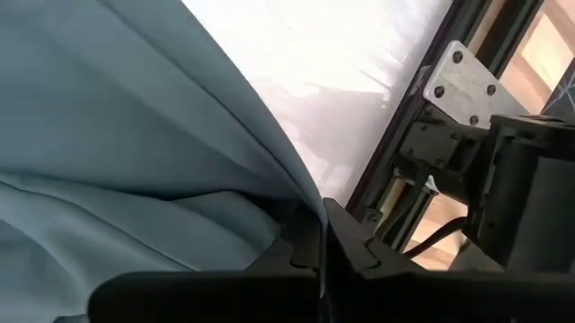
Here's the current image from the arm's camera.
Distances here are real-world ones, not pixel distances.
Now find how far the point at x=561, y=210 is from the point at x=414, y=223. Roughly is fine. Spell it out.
Fifteen centimetres
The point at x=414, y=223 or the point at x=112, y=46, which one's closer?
The point at x=112, y=46
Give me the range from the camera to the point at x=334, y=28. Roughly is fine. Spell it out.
Twenty-one centimetres
